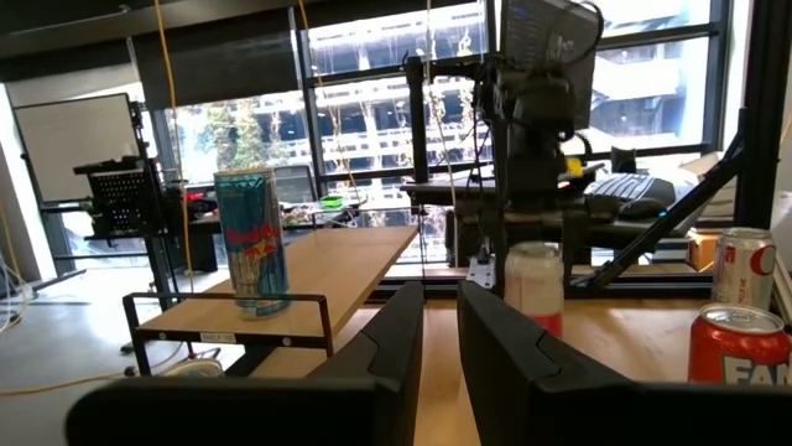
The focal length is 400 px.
* **lateral correction for the can @ column 738, row 336 (cm):** right by 26.3
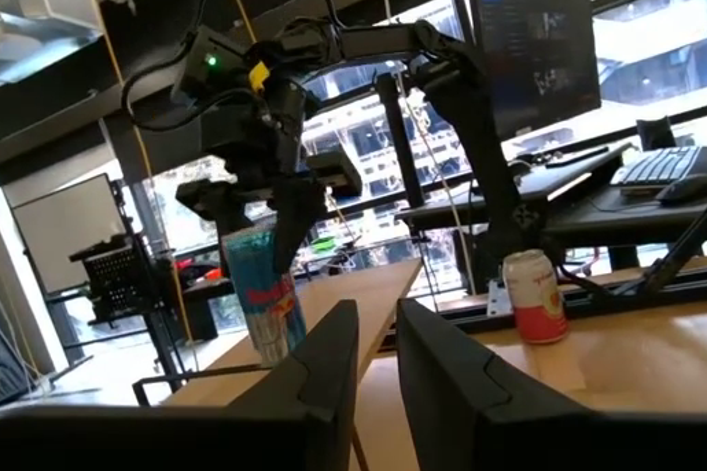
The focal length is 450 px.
* **lateral correction for the blue-tabbed can @ column 265, row 289 (cm):** left by 6.8
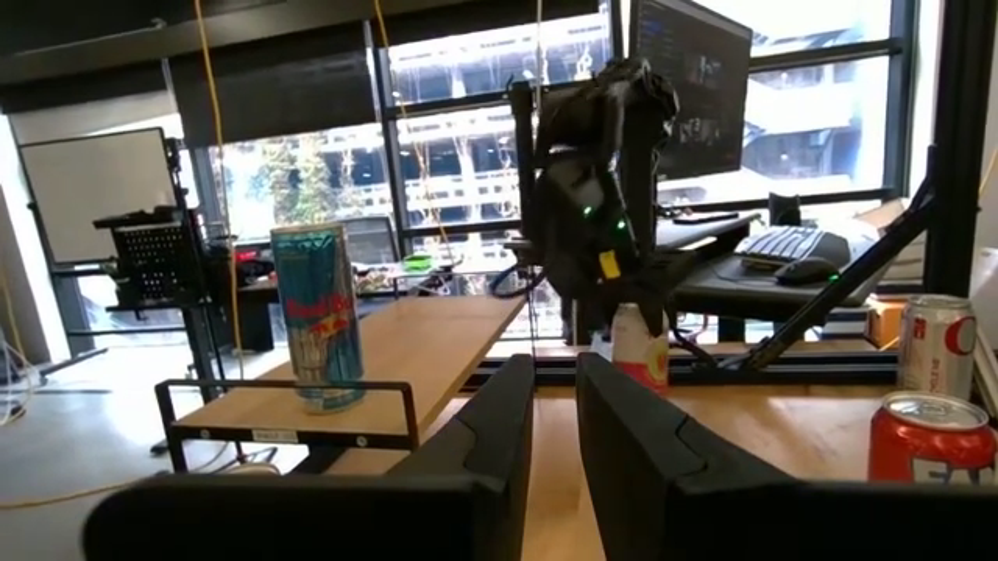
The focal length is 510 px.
* **lateral correction for the can @ column 930, row 430 (cm):** right by 26.3
